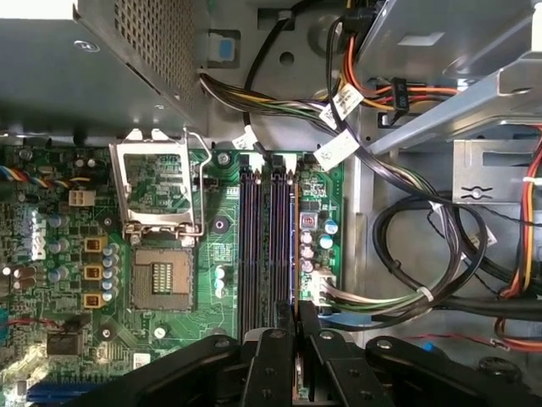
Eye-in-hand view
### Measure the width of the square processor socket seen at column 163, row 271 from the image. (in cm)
approximately 4.0 centimetres

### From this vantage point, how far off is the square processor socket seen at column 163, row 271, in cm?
approximately 22.2 centimetres

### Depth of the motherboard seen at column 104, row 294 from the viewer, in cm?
approximately 21.5 centimetres

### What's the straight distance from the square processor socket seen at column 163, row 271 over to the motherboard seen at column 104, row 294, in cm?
approximately 3.9 centimetres

